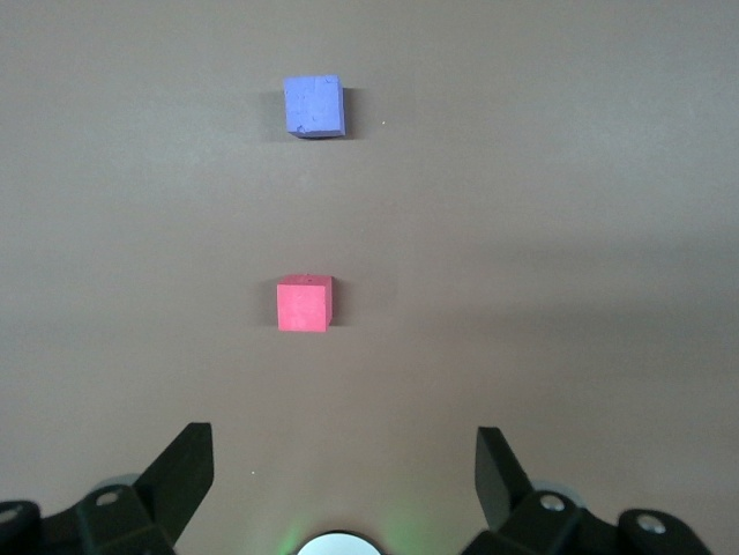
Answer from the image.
**Question:** The spot at (520, 486) or the spot at (419, 372): which one is nearer the camera? Reply in plain English.
**Answer:** The spot at (520, 486) is closer to the camera.

**Question:** Depth of the spot at (434, 72) from the viewer? Reply in plain English.
**Answer:** Somewhere near 54 cm.

**Question:** How far would I have to move to get from the spot at (419, 372) to the spot at (434, 72) in a straight line? Reply in plain English.
**Answer:** Roughly 39 cm.

**Question:** What's the depth of the spot at (223, 251) in this frame? Reply in plain English.
**Answer:** Roughly 60 cm.

**Question:** Distance between the spot at (223, 251) and the spot at (349, 223) please
Reply in plain English.
**Answer:** Around 17 cm.

**Question:** Would you say the spot at (658, 135) lies more than 40 cm from where the camera is? Return a boolean.
**Answer:** True

**Question:** Find the depth of the spot at (349, 223). Reply in plain English.
**Answer:** Around 58 cm.

**Question:** Tell me the distance from the viewpoint to the spot at (154, 457). Reply in plain English.
**Answer:** The camera is 67 cm from the spot at (154, 457).

